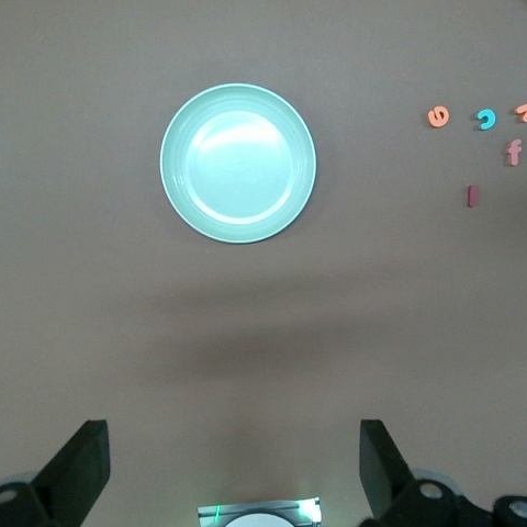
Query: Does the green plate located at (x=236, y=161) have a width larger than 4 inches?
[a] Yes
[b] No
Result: [a] Yes
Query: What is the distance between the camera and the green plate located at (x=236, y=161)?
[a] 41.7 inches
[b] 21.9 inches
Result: [b] 21.9 inches
